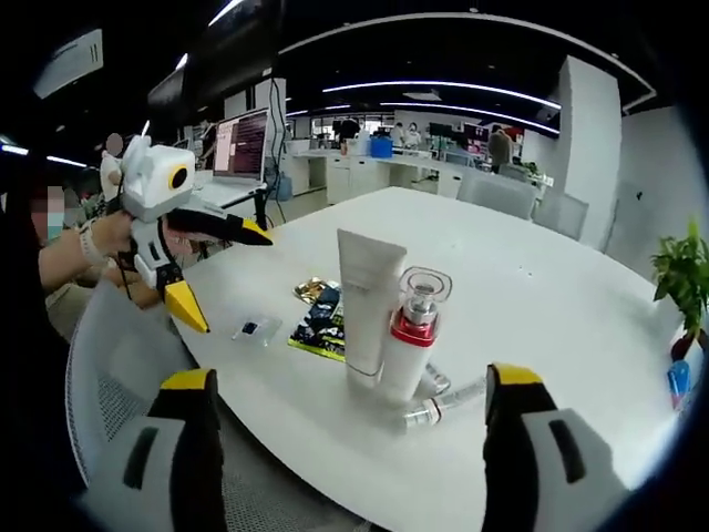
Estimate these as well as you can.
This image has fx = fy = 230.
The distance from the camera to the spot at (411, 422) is 7.6 in.
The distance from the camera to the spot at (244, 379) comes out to 9.9 in.
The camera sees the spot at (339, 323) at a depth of 13.6 in.
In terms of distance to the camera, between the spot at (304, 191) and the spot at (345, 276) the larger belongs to the spot at (304, 191).
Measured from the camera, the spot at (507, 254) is 21.9 in away.
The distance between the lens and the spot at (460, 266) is 19.5 in.
